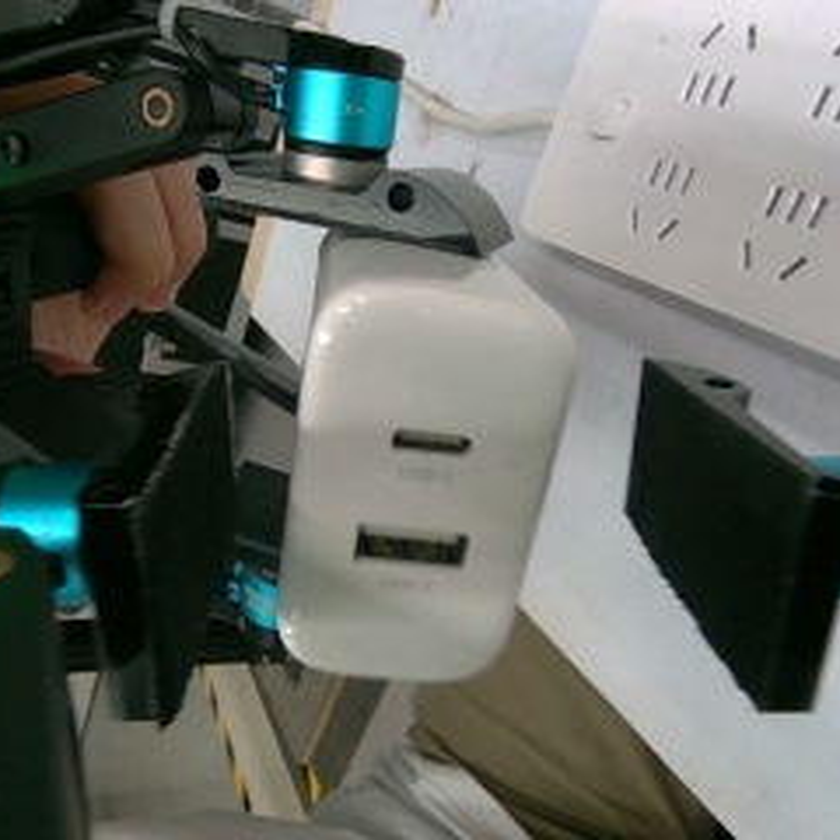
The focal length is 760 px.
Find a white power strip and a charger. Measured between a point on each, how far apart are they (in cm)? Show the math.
White power strip: at (820, 162), depth ≈ 18.5 cm
Charger: at (439, 344), depth ≈ 8.1 cm
Offset across the image ≈ 11.9 cm
Depth offset = 18.5 - 8.1 = 10.4 cm
Distance = √(offset across the image² + depth offset²) = √(11.9² + 10.4²) = 15.8 cm
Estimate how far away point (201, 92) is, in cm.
10.9
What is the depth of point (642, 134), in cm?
23.3
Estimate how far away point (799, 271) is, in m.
0.186
